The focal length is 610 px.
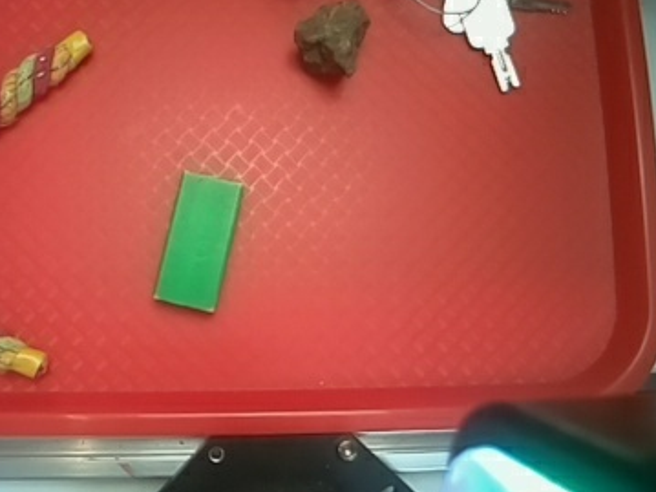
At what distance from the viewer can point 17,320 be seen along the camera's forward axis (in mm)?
263

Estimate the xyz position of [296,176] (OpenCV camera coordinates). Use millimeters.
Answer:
(-15, -34, 296)

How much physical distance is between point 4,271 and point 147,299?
0.226ft

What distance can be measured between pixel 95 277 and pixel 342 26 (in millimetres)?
161

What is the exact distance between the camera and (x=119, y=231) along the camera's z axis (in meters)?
0.277

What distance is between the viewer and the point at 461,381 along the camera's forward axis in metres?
0.299

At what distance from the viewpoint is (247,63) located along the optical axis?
0.981 ft

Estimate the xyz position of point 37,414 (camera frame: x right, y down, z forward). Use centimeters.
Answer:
(-12.7, 7.4, 24.8)

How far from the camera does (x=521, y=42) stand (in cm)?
32.6

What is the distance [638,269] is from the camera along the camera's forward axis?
31.1 centimetres

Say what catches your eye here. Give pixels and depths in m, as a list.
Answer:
- whole tray (631, 198): 0.315 m

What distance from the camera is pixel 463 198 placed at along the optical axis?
12.22 inches

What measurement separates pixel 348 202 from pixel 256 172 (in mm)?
47

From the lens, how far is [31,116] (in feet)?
0.906

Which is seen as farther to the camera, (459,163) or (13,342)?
(459,163)

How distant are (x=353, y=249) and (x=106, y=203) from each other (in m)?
0.121
